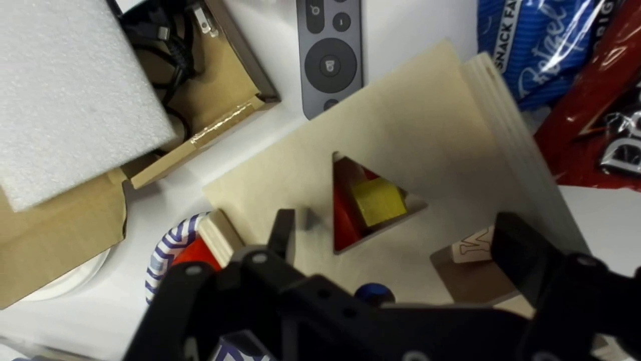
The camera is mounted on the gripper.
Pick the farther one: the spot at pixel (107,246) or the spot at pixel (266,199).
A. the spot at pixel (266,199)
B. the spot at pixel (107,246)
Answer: B.
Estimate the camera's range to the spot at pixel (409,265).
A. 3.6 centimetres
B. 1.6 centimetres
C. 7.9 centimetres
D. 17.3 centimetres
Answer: D.
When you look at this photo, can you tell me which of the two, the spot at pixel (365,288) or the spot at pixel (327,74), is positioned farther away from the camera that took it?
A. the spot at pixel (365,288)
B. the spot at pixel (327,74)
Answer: B.
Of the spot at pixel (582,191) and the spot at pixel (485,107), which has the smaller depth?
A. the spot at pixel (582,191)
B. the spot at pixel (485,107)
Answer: B.
